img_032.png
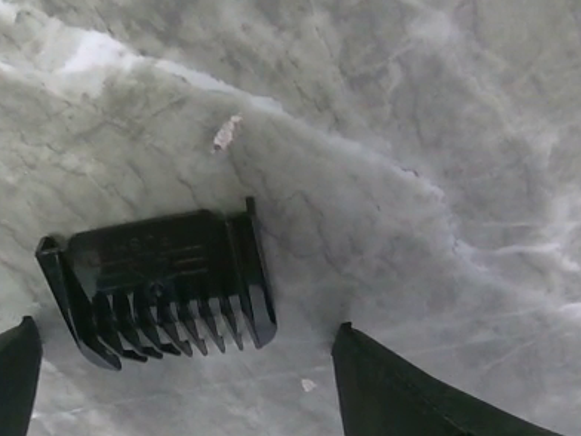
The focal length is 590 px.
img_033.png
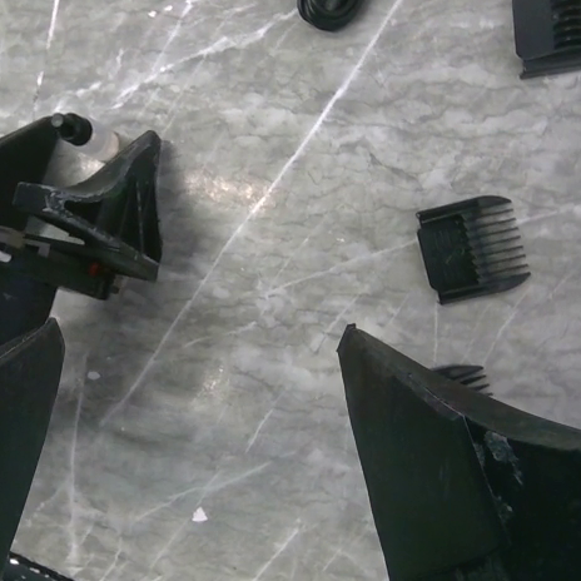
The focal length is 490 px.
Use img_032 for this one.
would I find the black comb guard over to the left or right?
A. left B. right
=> A
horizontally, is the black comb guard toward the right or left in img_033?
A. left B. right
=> B
